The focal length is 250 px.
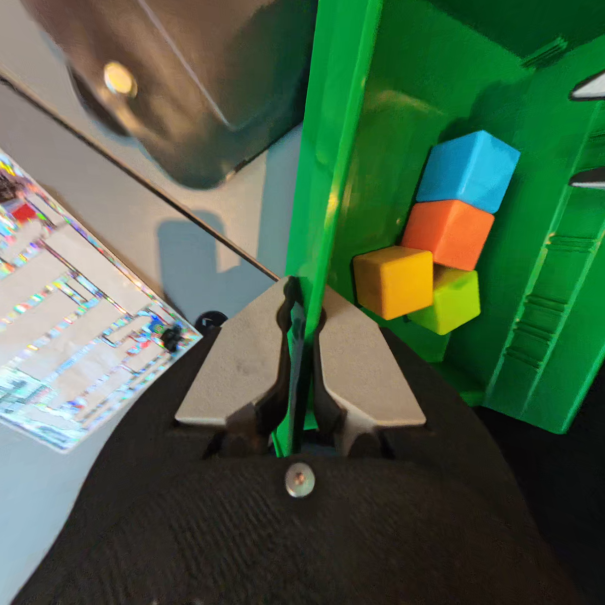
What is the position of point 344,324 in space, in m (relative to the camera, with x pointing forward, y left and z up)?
(0.097, -0.016, -0.008)

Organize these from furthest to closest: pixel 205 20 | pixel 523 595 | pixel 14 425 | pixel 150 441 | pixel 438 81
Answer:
pixel 14 425 > pixel 438 81 > pixel 205 20 > pixel 150 441 > pixel 523 595

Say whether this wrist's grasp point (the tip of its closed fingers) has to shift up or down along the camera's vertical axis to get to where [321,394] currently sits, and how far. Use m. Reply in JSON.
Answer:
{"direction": "down", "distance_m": 0.042}

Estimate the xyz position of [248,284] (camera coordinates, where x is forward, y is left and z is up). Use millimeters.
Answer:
(262, 56, 18)

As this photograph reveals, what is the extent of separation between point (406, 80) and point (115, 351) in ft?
1.02

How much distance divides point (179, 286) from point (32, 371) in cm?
13.1

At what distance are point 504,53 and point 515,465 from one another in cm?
31.9

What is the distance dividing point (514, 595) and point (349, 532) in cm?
2.4

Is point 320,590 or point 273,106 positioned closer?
point 320,590

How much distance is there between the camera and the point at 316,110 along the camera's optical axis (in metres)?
0.12

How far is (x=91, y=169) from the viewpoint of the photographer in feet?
0.64

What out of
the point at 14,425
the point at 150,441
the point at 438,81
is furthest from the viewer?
the point at 14,425

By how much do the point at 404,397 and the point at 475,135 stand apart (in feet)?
0.58

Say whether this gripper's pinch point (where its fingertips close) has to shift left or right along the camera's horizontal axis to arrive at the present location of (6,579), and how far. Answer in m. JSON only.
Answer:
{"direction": "left", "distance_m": 0.279}

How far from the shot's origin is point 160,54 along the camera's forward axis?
0.12 meters

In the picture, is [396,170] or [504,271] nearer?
[396,170]

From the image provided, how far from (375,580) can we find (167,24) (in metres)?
0.21

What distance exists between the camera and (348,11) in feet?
0.28

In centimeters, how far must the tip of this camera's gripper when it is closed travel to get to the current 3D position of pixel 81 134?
20.2

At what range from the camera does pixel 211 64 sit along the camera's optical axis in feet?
0.44

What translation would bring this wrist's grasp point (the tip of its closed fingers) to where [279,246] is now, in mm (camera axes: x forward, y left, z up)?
(105, 23, 42)

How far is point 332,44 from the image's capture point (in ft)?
0.33

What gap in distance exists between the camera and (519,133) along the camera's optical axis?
20.5 centimetres

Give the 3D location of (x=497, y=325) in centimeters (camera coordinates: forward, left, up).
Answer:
(22.4, -17.3, -2.0)

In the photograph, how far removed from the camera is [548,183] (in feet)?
0.63

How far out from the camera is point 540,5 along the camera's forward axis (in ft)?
0.49

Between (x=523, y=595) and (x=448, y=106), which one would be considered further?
(x=448, y=106)
